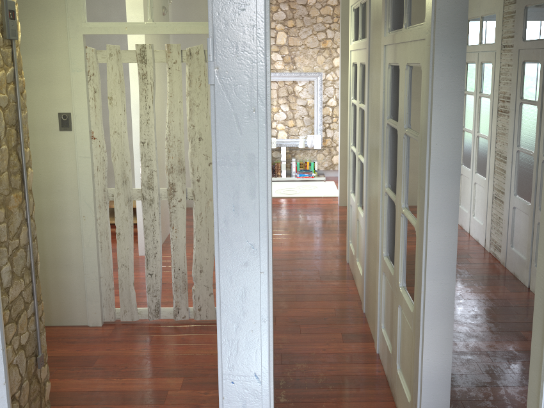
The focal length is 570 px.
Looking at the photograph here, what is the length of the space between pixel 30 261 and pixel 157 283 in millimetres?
1505

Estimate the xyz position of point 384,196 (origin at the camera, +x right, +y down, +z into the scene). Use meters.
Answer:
(0.72, -0.05, 3.63)

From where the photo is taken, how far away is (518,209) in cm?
520

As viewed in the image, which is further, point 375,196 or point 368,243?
point 368,243

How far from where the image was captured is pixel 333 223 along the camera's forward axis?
7052 mm

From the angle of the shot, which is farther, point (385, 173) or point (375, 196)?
point (375, 196)

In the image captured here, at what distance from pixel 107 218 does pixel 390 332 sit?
221 centimetres

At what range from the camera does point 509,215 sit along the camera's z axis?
5401 mm

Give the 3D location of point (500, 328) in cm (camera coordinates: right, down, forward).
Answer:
(172, 94, 430)

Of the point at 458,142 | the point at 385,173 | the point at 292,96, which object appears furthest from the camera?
the point at 292,96

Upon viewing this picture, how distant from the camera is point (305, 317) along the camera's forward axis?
14.9 ft

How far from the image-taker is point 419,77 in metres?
7.43

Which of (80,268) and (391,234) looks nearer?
(391,234)

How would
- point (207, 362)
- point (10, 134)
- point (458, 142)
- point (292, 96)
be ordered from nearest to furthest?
1. point (458, 142)
2. point (10, 134)
3. point (207, 362)
4. point (292, 96)

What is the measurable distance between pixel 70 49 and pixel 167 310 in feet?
6.81

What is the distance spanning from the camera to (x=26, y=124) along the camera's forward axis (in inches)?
115

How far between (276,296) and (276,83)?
210 inches

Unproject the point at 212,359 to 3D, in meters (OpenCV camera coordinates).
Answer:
(-0.40, 1.05, 3.96)

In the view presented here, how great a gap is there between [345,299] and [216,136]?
3.81 m

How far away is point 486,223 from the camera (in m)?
6.02

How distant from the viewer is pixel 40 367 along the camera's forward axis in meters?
3.11

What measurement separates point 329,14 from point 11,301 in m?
7.64

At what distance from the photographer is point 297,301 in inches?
190
